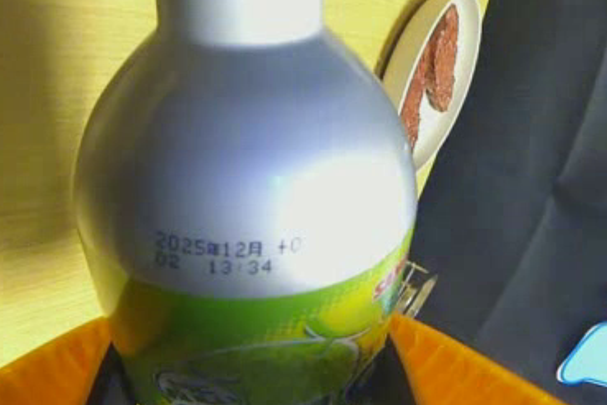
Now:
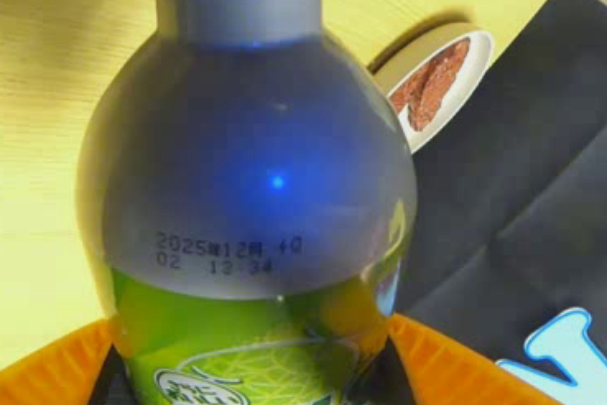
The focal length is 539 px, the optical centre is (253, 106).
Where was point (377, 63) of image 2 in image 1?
[383, 56]
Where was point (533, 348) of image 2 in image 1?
out of view
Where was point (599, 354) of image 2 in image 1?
out of view
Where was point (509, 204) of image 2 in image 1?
[560, 146]
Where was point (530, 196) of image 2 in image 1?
[575, 131]
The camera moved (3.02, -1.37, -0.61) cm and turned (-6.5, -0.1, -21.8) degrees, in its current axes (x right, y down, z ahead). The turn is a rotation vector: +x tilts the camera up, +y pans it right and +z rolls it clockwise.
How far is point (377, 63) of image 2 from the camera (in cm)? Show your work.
Same point in image 1: (383, 56)
Lens distortion: too large to triangulate
Estimated depth ≈ 46.1 cm
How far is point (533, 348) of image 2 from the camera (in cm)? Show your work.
Same point in image 1: out of view, so can't triangulate
Estimated depth ≈ 60.7 cm
